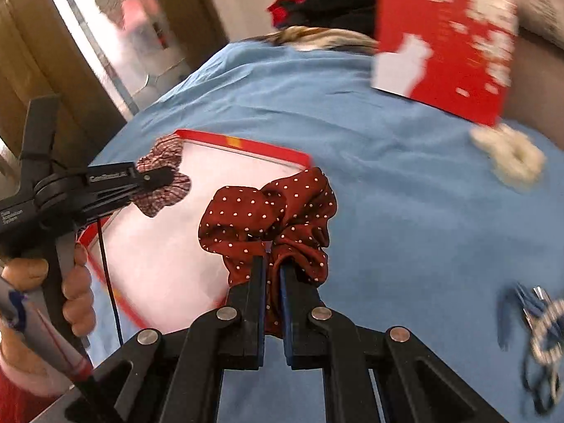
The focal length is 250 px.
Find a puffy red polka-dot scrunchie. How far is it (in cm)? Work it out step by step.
Pixel: (289, 212)
Edges: (229, 279), (334, 196)
Span in pixels = √((334 - 229)² + (279 - 196)²) = 134 px
True span ≈ 6.9 cm
Depth = focal length × true span / span in pixels = 250 × 6.9 / 134 = 12.9 cm
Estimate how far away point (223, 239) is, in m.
0.126
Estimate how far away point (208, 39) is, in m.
0.943
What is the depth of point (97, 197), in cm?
14.9
